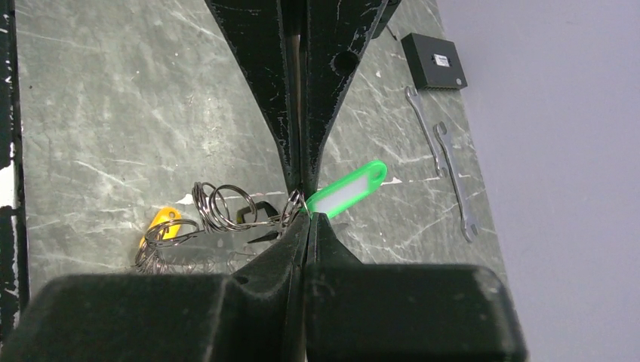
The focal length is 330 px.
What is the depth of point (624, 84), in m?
0.51
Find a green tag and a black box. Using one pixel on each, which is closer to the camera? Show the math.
Green tag: pixel (340, 195), depth ≈ 15.5 cm
Black box: pixel (429, 52), depth ≈ 60.7 cm
Comparison: 15.5 < 60.7
Answer: green tag
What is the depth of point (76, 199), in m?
0.25
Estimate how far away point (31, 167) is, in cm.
23.7
